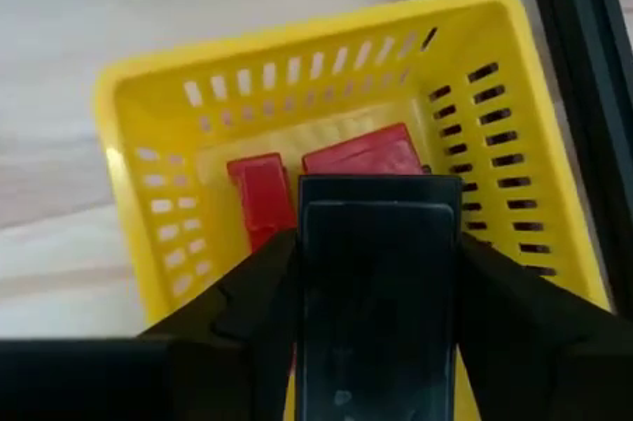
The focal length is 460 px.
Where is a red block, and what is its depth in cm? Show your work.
Location: (256, 174)
Edge pixels: (242, 206), (289, 192)
Size in the image = √((289 − 242)² + (206 − 192)²) = 49 px
True size ≈ 1.4 cm
Distance = focal length × true size / size in the image = 460 × 1.4 / 49 = 13.1 cm
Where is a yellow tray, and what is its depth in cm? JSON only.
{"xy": [425, 62], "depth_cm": 15.1}
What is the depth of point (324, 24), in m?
0.115
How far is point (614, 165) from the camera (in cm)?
17.4
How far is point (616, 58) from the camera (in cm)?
17.5
